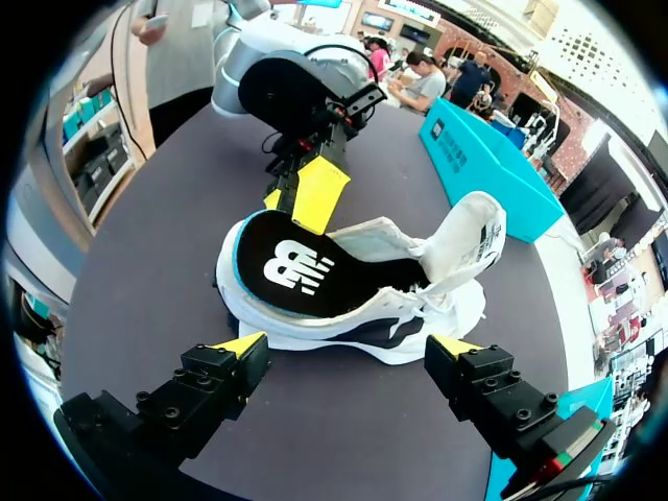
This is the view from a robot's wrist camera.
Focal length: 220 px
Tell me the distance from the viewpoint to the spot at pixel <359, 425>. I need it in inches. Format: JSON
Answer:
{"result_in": 6.8}
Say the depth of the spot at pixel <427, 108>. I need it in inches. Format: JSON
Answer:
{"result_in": 54.2}
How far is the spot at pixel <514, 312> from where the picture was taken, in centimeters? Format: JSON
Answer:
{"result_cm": 30.4}
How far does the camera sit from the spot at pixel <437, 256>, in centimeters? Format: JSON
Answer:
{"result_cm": 16.8}
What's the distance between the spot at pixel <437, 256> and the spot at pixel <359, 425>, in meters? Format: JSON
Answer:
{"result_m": 0.181}
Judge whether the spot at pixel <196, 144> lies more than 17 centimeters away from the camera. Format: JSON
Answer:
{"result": true}
